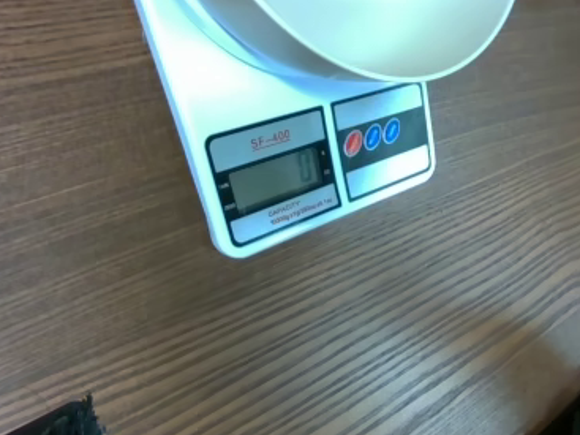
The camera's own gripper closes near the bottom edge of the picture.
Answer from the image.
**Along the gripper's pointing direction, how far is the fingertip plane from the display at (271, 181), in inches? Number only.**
6.9

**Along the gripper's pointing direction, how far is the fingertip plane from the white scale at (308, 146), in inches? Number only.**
7.6

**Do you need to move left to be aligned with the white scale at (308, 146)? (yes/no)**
Yes.

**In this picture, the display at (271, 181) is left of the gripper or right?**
left

